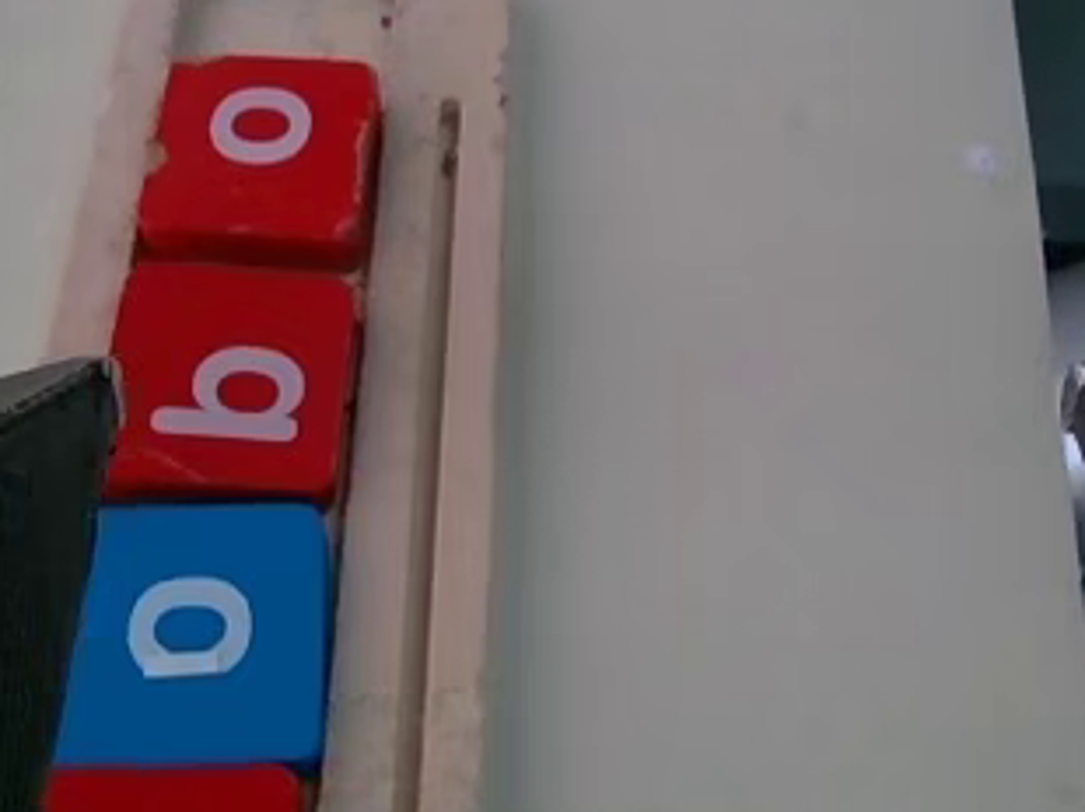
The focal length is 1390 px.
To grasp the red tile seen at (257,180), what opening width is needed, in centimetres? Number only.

3.0

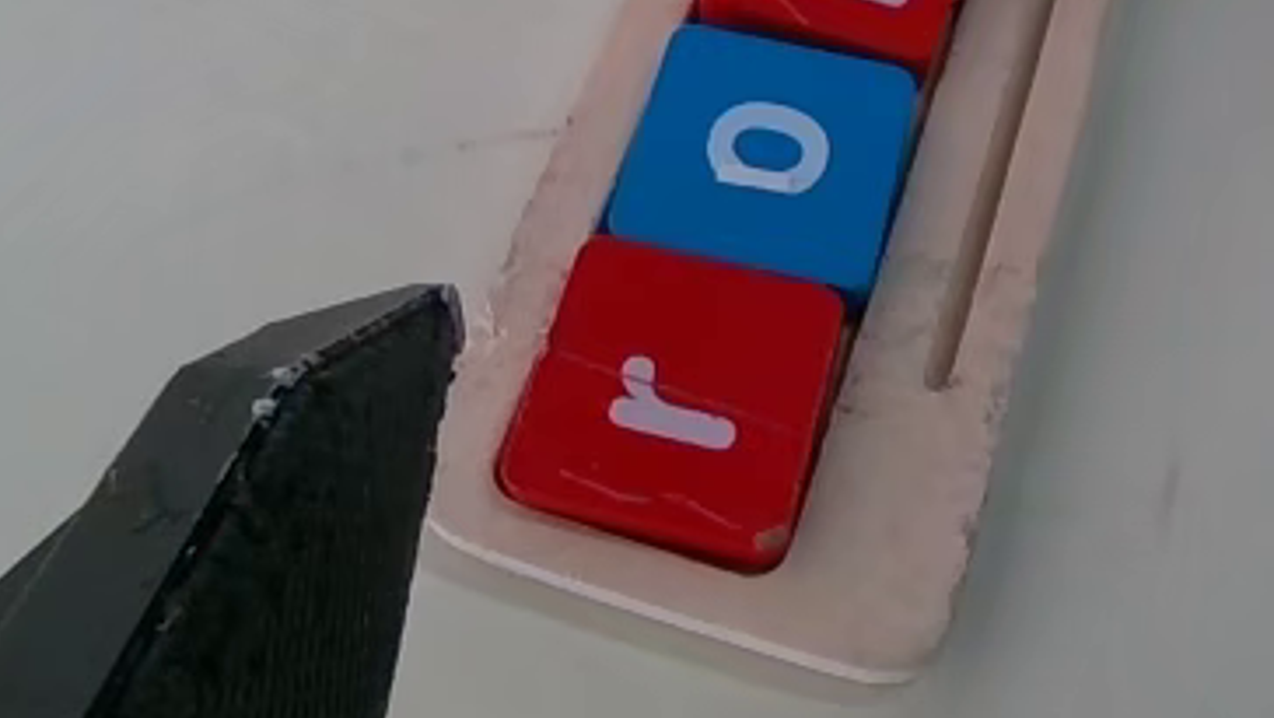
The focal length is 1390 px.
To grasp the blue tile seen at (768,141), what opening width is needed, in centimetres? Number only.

3.1

